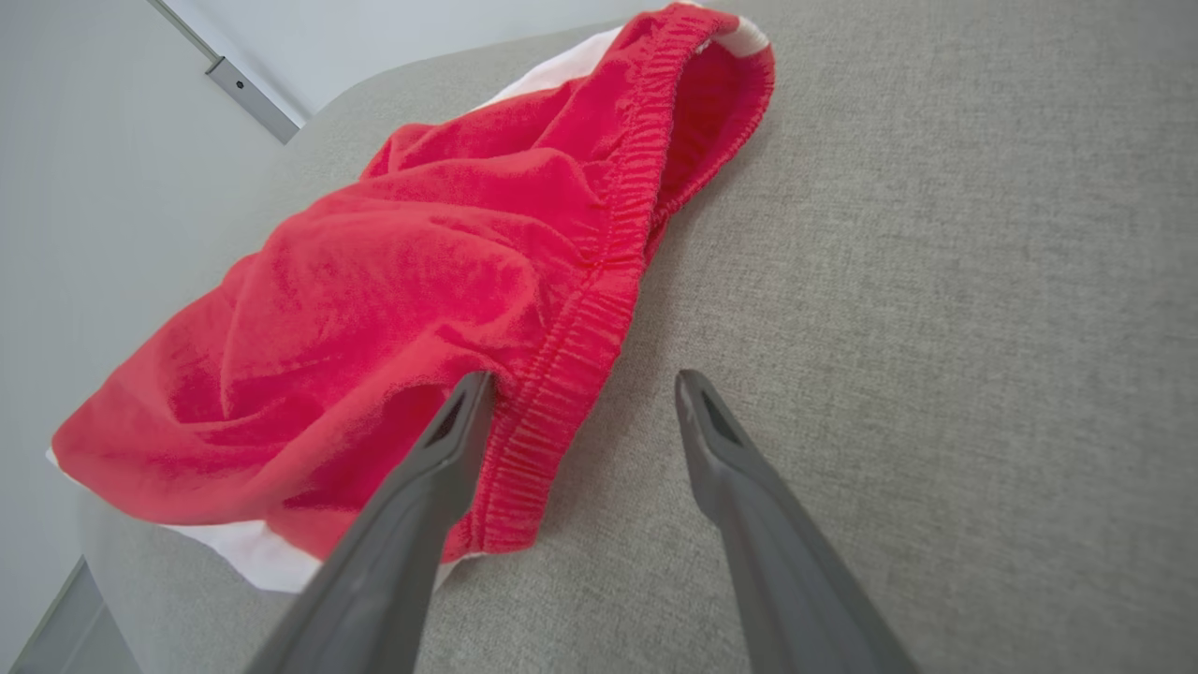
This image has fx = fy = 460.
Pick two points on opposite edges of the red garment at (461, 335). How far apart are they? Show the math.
Physical size ≈ 25.2 cm
Edges: (215, 548), (774, 67)
Apparent size = √((774 − 215)² + (548 − 67)²) = 737 px
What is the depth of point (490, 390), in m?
0.103
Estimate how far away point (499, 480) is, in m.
0.110
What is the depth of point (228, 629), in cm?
17.0
